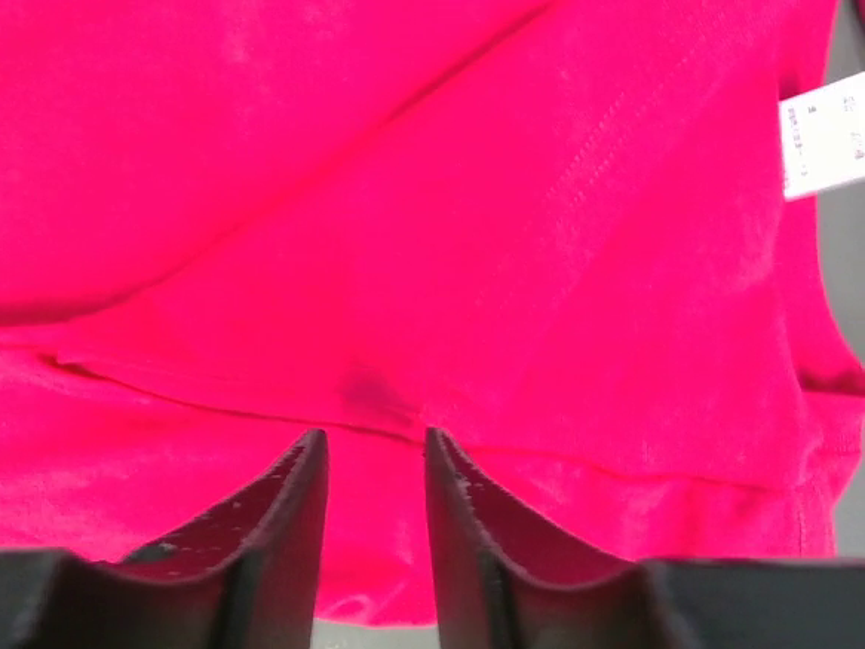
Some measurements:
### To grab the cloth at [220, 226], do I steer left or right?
left

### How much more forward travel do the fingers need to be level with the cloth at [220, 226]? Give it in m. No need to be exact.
0.04m

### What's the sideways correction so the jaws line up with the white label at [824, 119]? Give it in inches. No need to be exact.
right 5in

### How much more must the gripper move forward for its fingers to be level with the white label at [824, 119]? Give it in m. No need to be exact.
0.06m

